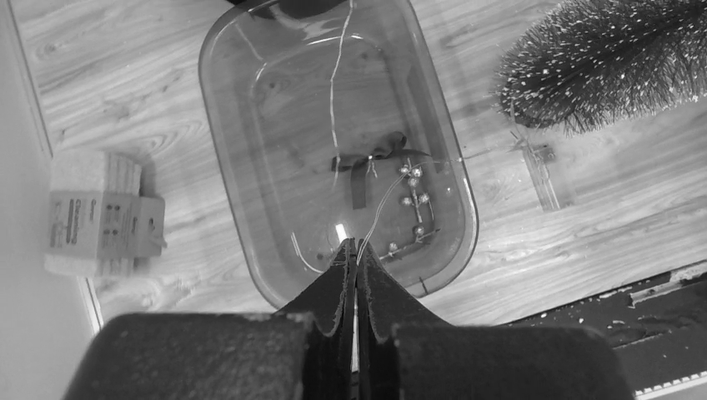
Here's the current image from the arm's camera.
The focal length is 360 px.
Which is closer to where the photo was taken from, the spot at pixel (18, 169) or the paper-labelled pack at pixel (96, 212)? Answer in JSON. {"answer": "paper-labelled pack at pixel (96, 212)"}
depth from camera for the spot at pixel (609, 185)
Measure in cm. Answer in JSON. {"answer_cm": 44}
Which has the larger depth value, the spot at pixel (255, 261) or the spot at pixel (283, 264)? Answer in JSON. {"answer": "spot at pixel (283, 264)"}
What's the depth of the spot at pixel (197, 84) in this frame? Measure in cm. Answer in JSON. {"answer_cm": 49}
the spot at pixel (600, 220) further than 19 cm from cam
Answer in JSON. {"answer": true}
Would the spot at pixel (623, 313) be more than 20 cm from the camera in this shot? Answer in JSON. {"answer": true}
